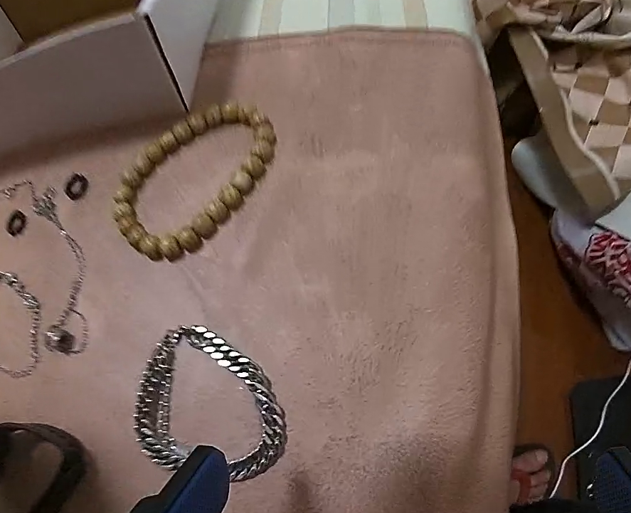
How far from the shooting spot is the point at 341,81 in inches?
8.62

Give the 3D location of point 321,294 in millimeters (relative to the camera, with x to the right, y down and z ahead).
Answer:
(2, 16, 181)

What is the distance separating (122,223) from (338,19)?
0.164 metres

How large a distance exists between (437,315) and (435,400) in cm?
3.5

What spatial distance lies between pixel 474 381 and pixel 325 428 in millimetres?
64

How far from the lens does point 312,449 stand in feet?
0.526

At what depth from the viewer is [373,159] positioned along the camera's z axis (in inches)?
7.94

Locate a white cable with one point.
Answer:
[627,374]

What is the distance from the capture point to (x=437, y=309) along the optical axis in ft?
0.578

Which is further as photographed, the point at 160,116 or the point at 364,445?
the point at 160,116

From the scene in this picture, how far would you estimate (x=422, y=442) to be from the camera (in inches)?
6.23

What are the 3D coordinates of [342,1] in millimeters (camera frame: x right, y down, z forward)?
(8, -160, 242)

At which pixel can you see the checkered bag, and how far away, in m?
[592,55], 0.536 m

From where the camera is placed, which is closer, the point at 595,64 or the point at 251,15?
the point at 251,15

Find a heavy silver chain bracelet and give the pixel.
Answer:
[211,404]

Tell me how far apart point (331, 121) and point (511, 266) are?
4.82 inches

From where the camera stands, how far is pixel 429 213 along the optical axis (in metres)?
0.191

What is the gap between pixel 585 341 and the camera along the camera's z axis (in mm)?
582

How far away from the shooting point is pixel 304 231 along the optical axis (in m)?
0.191

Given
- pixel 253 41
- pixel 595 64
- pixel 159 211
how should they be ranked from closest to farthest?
pixel 159 211 < pixel 253 41 < pixel 595 64
